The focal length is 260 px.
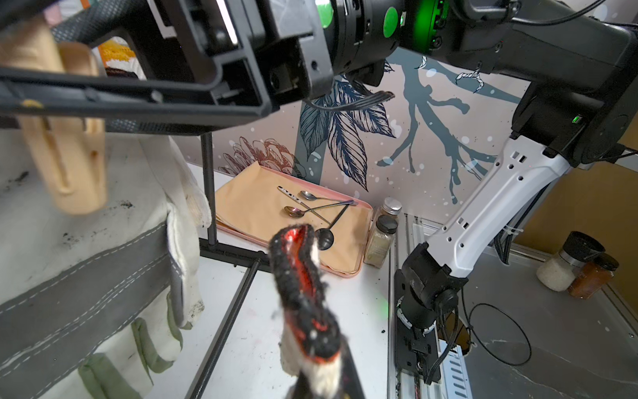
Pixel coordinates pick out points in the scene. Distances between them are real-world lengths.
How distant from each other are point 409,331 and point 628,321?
1.828ft

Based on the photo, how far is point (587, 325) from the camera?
1.819ft

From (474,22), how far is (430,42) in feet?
0.08

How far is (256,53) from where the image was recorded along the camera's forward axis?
91mm

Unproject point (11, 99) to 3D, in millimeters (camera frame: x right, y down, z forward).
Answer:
(-72, -22, 62)

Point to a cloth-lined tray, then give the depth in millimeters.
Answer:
[258,203], 658 millimeters

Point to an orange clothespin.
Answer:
(67, 151)

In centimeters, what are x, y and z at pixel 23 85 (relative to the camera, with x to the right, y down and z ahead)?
(-7.1, -2.6, 6.4)

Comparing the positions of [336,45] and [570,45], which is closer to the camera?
[336,45]

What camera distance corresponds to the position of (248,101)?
0.09m

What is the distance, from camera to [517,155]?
337 millimetres

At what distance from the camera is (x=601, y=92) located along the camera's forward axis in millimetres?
258

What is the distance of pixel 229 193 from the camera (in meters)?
0.65

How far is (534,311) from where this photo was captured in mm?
559

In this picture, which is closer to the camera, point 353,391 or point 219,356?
point 353,391

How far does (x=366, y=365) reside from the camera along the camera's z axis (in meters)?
0.41

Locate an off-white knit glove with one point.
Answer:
(66, 258)

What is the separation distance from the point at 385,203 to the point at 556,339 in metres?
0.41

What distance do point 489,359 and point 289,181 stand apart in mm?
577

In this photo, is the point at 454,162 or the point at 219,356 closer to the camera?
the point at 219,356
